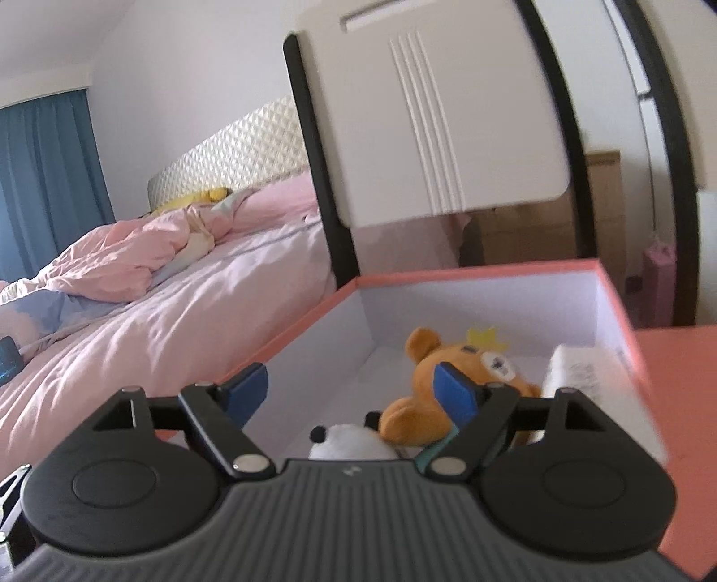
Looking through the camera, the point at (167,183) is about 1.79 m away.
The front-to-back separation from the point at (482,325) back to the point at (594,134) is 0.48 m.
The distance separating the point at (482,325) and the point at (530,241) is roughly 0.51 m.
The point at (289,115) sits 1.24 m from the camera.
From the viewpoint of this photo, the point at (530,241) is 0.74 m away.
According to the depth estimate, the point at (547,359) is 0.33 m from the camera.
